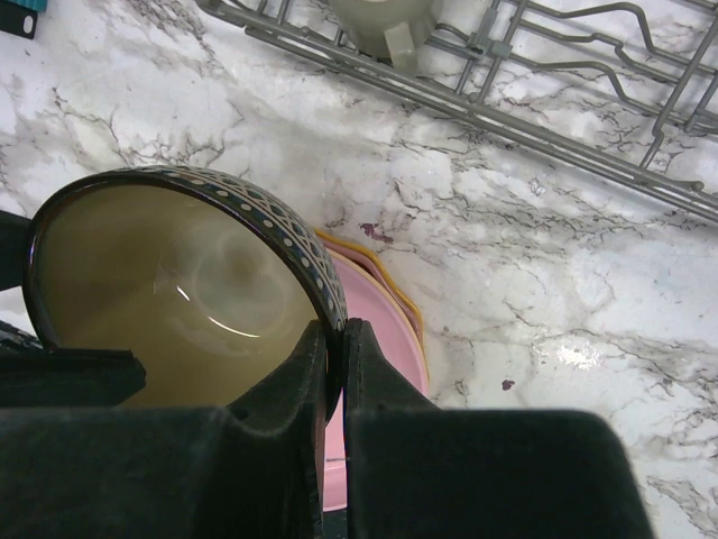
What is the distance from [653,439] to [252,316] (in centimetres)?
29.8

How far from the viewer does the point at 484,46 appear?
10.21 inches

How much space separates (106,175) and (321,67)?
0.693 ft

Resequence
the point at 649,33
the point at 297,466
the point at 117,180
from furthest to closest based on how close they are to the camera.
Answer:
the point at 649,33
the point at 117,180
the point at 297,466

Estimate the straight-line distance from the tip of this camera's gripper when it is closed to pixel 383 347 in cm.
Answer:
13.3

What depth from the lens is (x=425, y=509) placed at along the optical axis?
0.095ft

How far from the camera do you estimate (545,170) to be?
11.05 inches

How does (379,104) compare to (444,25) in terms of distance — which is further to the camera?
(379,104)

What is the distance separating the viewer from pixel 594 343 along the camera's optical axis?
301 mm

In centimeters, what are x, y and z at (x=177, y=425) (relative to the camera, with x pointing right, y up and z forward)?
(-1.5, -1.3, 3.6)

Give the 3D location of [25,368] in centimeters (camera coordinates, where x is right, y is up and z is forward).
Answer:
(-8.4, -2.4, 10.8)

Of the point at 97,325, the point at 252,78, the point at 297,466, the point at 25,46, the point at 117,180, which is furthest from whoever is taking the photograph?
the point at 25,46

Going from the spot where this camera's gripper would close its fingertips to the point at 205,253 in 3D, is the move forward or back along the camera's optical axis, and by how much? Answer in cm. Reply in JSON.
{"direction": "forward", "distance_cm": 3.0}

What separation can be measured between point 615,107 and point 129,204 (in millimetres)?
271

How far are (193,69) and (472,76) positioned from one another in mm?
195

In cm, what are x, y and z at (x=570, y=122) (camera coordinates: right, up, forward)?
(12.9, 9.3, 27.1)

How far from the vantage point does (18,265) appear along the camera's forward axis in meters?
0.160

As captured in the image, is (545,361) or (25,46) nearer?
(545,361)

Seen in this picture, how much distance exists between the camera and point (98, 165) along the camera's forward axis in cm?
34.5

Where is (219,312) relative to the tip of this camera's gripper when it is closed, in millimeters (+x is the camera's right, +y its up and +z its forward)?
(-56, 2, 40)

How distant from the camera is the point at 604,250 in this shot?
0.935 ft

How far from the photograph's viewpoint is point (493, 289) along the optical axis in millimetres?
306

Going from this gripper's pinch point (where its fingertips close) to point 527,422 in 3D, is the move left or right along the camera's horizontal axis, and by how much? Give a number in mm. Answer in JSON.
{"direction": "right", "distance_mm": 18}

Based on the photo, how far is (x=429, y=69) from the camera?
28.0 cm

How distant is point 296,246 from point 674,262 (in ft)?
0.882

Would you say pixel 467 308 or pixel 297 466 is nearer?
pixel 297 466

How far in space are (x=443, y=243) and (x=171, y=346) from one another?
19.0cm
